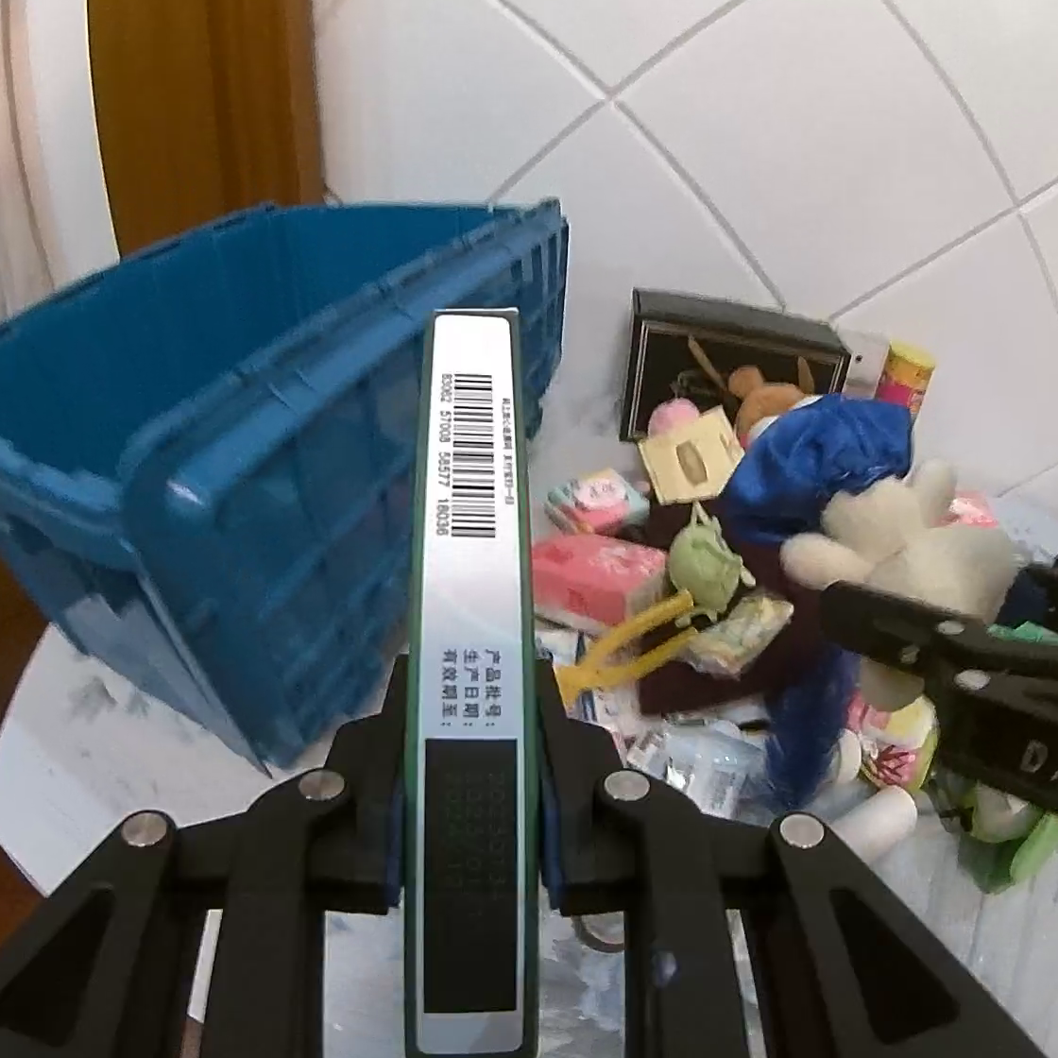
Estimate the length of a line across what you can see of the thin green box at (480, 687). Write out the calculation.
Physical span ≈ 2.0 cm
Opposite edges: (408, 687), (533, 687)
Span in pixels = 533 - 408 = 125 px
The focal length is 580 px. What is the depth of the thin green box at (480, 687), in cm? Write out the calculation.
Depth = focal length * physical span / span in pixels = 580 * 2.0 / 125 = 9.3 cm
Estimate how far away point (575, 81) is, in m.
0.587
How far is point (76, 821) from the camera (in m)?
0.346
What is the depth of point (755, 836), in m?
0.067
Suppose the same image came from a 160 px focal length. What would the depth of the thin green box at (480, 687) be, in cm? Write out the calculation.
Depth = focal length * physical span / span in pixels = 160 * 2.0 / 125 = 2.6 cm
